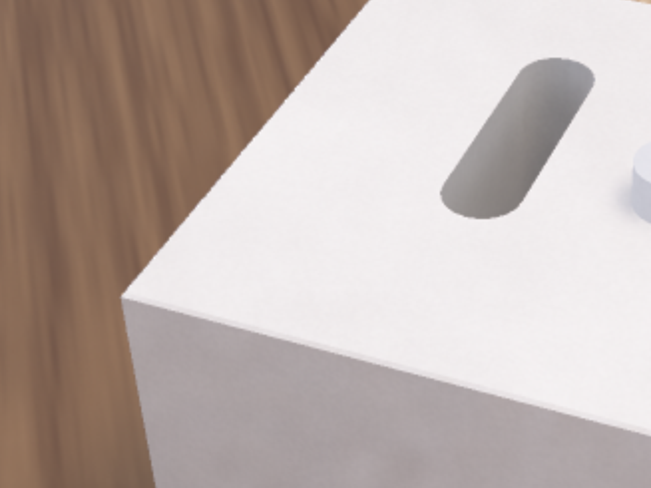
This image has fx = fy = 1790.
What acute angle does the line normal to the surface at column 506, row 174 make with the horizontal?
0°.
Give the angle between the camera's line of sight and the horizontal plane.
38°.
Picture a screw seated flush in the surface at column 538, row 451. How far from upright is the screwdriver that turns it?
90°.
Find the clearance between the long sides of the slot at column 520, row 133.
1.2 centimetres.
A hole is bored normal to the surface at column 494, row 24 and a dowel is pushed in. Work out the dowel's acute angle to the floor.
90°.
